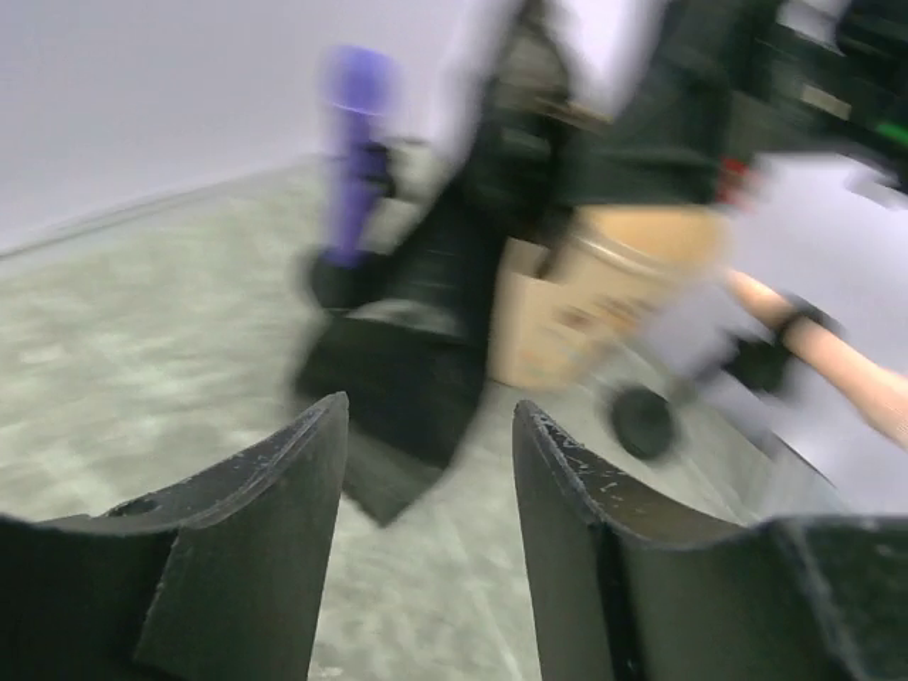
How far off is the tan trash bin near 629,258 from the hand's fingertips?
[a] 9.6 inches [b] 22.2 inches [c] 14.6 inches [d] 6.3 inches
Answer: [c]
